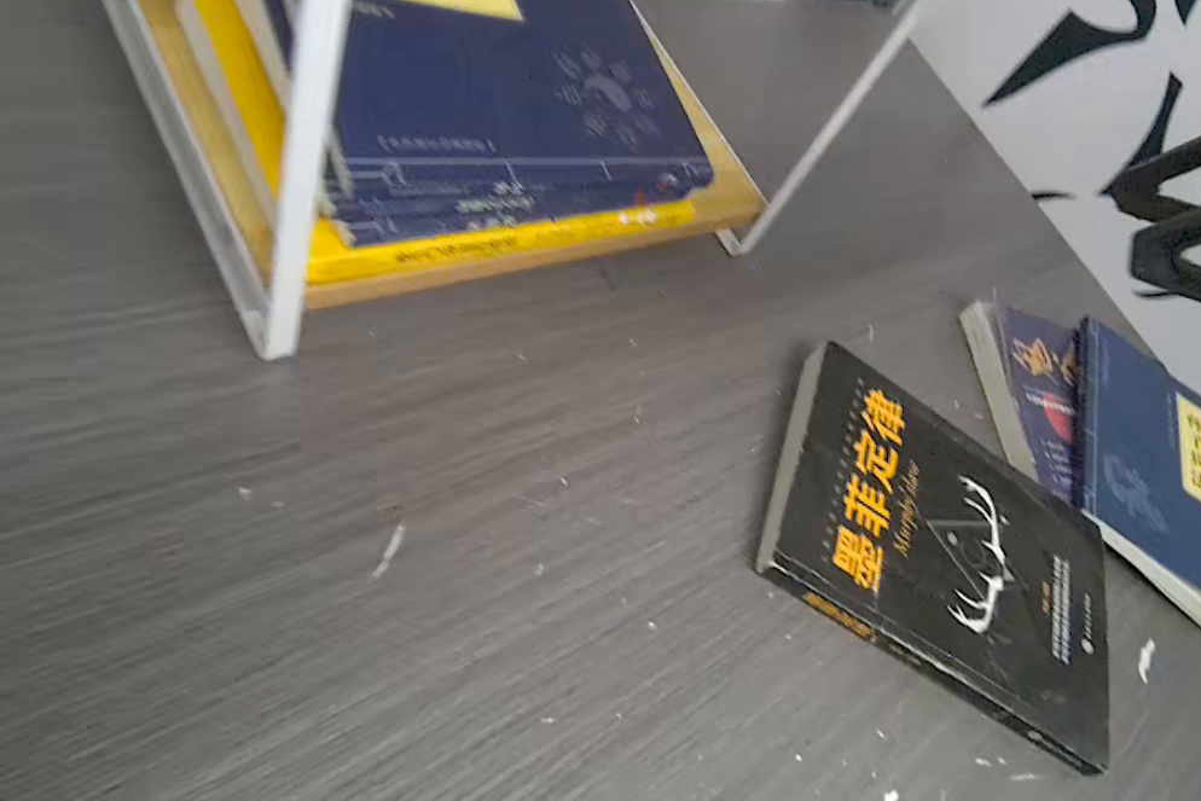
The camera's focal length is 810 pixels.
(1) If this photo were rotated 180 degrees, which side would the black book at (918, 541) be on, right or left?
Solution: left
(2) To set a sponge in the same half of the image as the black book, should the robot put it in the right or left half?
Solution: right
